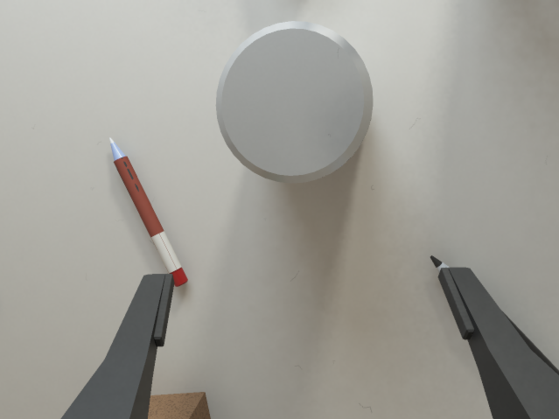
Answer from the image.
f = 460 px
Q: From where the camera is, is the can at 294,101 the more distant one compared to the marker at 148,215?
A: no
Q: So how far away from us is point 551,252 in this picture, in millimetres?
A: 309
Q: Is point 378,302 or is point 345,157 the farther one from the camera?
A: point 378,302
